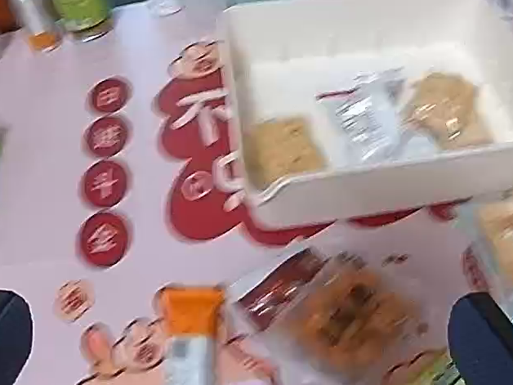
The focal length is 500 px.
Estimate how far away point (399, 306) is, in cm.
35.5
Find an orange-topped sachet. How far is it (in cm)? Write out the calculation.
Location: (189, 361)
Endpoints: (164, 364), (217, 364)
Size in the image = 217 - 164 = 53 px
Physical size ≈ 4.1 cm
Depth = focal length * physical size / size in the image = 500 * 4.1 / 53 = 38.7 cm
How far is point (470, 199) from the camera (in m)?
0.448
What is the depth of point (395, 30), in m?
0.571
